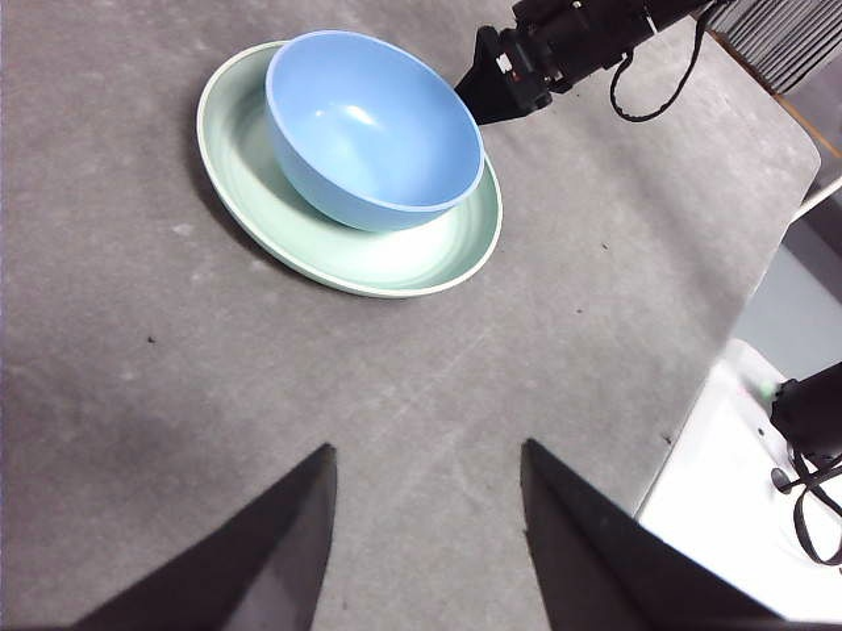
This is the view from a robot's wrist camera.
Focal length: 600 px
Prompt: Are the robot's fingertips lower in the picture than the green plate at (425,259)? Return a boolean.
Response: true

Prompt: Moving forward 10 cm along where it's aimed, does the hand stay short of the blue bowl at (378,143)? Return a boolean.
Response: true

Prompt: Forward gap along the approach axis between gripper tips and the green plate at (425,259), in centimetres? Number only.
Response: 27.4

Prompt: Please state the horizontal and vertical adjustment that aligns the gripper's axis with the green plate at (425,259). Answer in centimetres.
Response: left by 0.5 / down by 3.1

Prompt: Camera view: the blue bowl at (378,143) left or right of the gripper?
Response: left

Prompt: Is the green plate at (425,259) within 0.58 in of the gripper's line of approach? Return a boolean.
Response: false

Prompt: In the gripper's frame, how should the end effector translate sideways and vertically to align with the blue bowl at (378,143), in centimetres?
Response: left by 3.7 / up by 3.8

